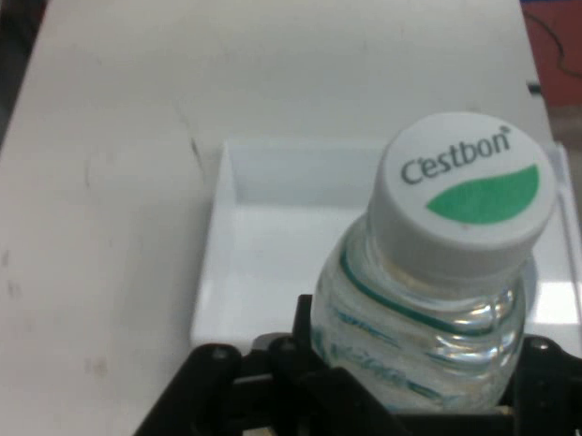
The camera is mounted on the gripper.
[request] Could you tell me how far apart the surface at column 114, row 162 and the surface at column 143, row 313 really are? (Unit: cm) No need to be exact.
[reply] about 18cm
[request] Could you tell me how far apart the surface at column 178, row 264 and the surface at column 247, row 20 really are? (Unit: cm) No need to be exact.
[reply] about 33cm
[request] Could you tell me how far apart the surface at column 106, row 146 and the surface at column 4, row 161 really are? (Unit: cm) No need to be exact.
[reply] about 11cm
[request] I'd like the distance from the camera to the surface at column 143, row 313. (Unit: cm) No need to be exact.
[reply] about 53cm
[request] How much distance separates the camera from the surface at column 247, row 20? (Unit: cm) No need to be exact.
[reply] about 71cm
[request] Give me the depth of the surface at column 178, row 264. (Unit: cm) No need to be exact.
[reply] about 56cm
